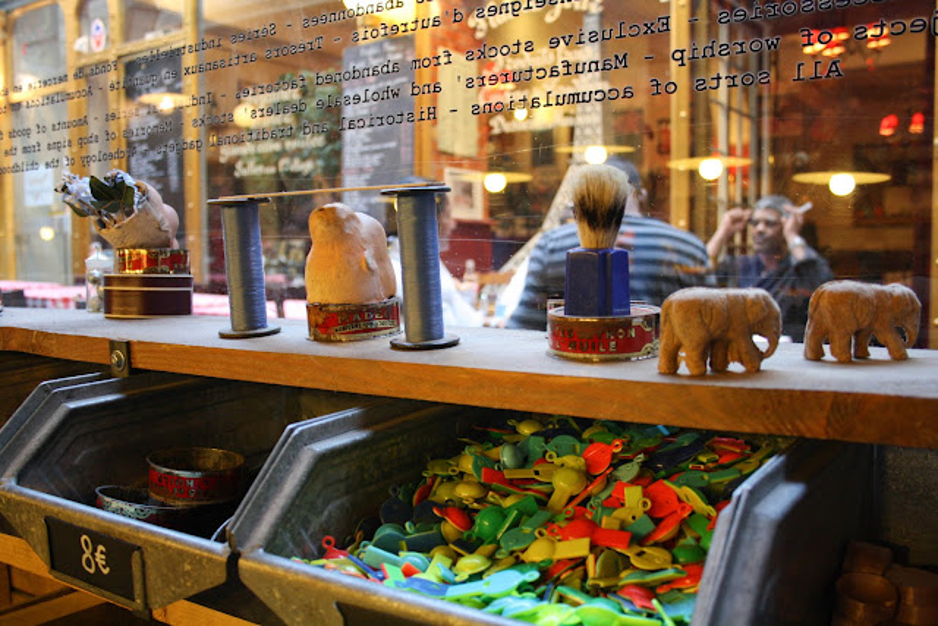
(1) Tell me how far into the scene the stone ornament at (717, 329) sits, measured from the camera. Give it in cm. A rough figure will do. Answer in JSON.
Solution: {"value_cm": 77}
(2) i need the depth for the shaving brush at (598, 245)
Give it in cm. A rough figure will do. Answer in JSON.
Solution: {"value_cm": 85}
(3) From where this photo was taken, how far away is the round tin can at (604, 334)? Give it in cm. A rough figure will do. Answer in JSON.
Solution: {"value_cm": 85}
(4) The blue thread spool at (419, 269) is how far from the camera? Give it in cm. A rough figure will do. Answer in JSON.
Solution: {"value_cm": 93}
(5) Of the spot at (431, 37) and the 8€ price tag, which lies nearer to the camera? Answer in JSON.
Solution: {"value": "8\u20ac price tag"}
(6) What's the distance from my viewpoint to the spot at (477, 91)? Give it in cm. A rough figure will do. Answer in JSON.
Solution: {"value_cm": 127}
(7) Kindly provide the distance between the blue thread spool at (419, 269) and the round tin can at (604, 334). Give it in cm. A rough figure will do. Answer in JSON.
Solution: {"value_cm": 17}
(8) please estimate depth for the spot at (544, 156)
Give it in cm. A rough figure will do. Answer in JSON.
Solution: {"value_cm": 139}
